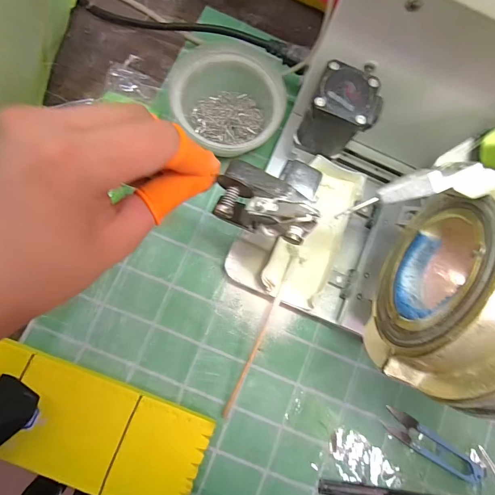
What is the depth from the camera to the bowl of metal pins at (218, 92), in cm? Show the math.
Edges: (168, 99), (287, 99)
Actual size across the line of sight: about 11.3 cm
Size in the image = 287 - 168 = 119 px
Focal length: about 320 px
Distance = focal length * actual size / size in the image = 320 * 11.3 / 119 = 30.4 cm
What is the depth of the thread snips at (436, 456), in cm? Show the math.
Edges: (385, 406), (484, 476)
Actual size across the line of sight: about 11.2 cm
Size in the image = sqrt((484 - 385)^2 + (476 - 406)^2) = 121 px
Distance = focal length * actual size / size in the image = 320 * 11.2 / 121 = 29.6 cm
